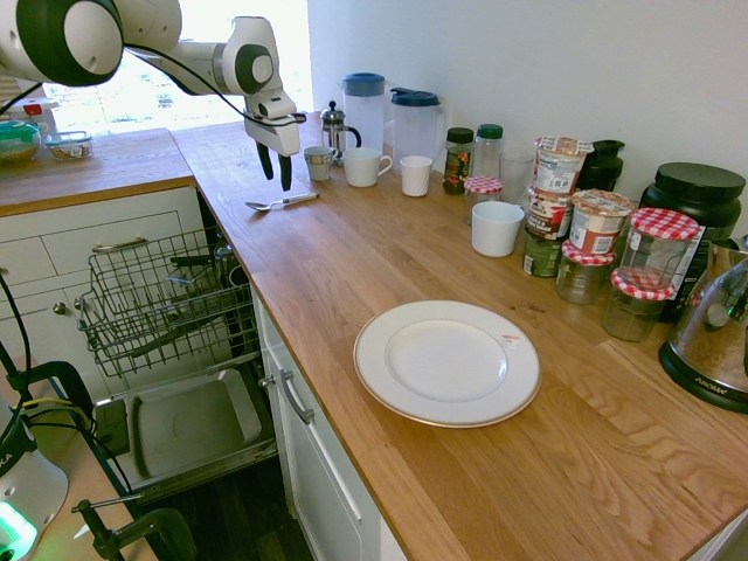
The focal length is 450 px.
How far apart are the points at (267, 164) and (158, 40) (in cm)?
46.3
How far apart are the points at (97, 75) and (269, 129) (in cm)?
50.0
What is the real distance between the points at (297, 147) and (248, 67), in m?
0.19
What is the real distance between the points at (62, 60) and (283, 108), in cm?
49.3
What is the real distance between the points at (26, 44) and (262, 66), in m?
0.45
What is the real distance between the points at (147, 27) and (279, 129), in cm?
34.2
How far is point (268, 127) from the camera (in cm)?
97.1
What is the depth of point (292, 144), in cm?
94.1
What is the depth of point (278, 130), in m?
0.92
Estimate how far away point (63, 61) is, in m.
0.45
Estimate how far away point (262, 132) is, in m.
1.00
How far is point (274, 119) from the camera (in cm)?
91.7
